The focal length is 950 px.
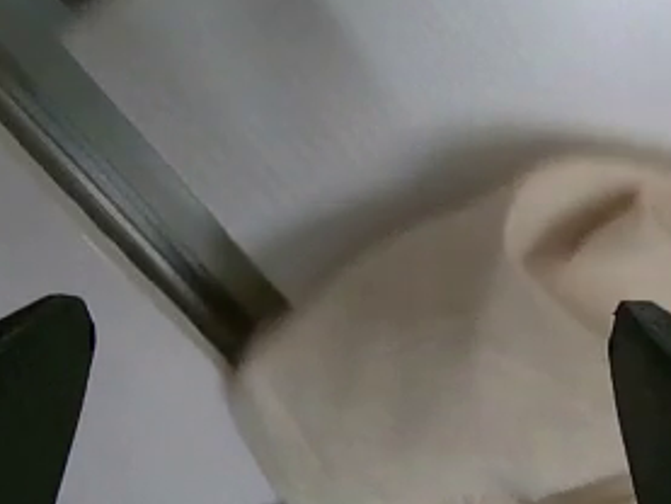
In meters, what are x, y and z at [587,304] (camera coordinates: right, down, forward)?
(0.061, 0.013, 0.229)

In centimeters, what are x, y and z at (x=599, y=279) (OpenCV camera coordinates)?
(6.5, 0.7, 23.2)

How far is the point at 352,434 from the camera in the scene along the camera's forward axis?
25.4 centimetres

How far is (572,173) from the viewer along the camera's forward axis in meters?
0.227

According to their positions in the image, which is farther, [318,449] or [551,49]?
[318,449]

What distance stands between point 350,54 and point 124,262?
0.270 ft

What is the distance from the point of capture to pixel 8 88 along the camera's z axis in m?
0.239

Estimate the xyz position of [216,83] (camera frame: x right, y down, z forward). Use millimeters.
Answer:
(-28, -40, 227)

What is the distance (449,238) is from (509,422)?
0.155 ft

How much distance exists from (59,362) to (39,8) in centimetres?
11.6

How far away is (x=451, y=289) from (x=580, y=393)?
4.0 cm

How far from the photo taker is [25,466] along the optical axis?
0.129 meters

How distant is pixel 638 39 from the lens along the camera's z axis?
216mm

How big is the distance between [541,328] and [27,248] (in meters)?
0.131

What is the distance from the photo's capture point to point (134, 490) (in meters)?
0.302

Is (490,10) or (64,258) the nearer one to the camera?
(490,10)

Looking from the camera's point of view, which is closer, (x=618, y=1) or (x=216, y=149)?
(x=618, y=1)

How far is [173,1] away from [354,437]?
0.394ft

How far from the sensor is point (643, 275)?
0.239m

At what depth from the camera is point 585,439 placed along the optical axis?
0.231 metres

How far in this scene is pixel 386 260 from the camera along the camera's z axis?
242mm
